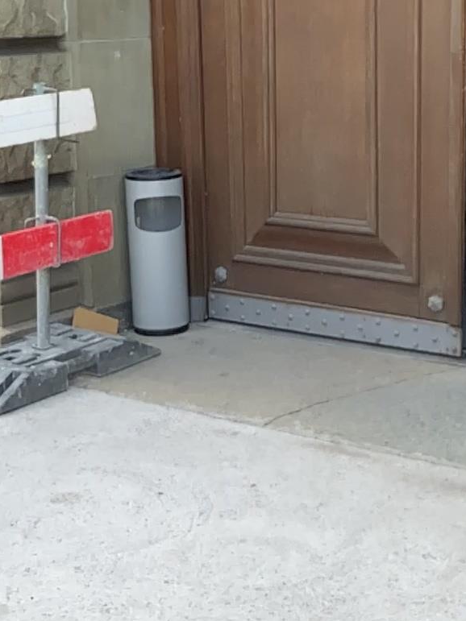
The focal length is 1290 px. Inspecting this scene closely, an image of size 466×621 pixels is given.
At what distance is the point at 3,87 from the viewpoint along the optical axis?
182 inches

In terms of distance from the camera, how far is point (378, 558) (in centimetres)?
314

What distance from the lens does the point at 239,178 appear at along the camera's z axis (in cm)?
497

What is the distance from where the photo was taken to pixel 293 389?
431 centimetres

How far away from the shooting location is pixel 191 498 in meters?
3.53

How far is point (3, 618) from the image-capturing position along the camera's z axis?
295 cm

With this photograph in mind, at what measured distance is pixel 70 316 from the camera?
487 cm

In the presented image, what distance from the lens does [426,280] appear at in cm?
458

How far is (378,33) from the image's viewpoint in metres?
4.44
